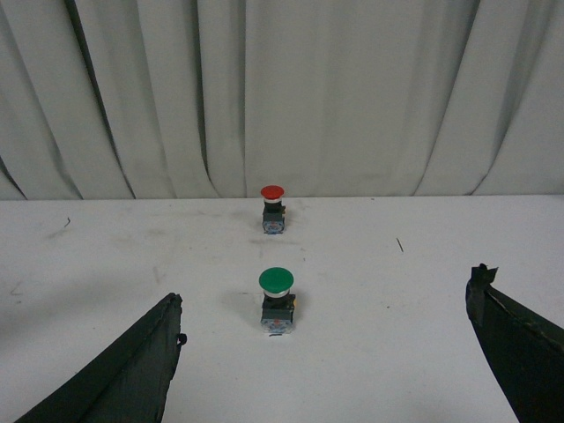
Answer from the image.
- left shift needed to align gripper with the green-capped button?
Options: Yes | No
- Yes
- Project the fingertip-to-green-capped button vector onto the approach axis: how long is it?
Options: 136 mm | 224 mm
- 224 mm
